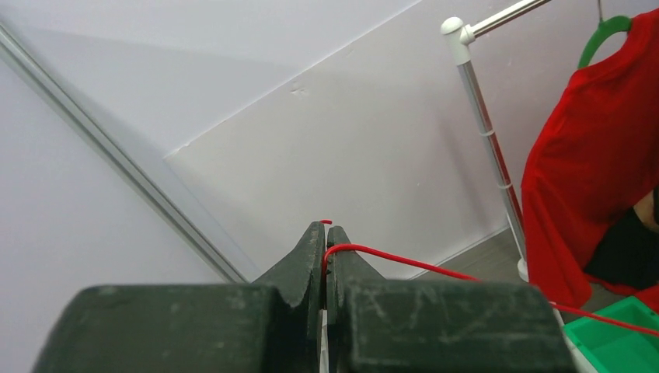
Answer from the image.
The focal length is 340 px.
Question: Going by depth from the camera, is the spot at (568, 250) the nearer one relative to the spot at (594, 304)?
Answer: Yes

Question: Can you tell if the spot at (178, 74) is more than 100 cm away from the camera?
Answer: No

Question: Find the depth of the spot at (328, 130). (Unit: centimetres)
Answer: Approximately 70.6 cm

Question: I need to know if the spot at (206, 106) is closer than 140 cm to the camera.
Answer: Yes

